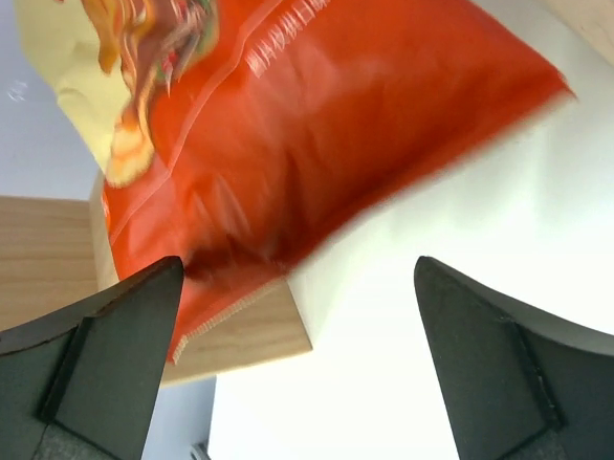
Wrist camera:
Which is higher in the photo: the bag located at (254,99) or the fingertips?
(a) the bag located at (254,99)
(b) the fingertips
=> a
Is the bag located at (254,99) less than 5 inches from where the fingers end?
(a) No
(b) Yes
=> b
